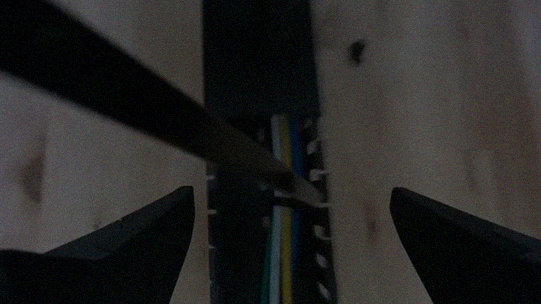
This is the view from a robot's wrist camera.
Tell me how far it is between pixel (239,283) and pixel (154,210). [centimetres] 7.7 cm.
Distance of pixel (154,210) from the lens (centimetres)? 8.1 cm.
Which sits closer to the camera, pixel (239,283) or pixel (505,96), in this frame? Pixel (239,283).
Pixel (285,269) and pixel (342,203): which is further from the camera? Pixel (342,203).
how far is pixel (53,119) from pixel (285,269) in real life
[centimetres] 15.0 cm.
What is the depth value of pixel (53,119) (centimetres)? 15.1 cm.
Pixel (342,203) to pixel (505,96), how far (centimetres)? 13.9 cm.
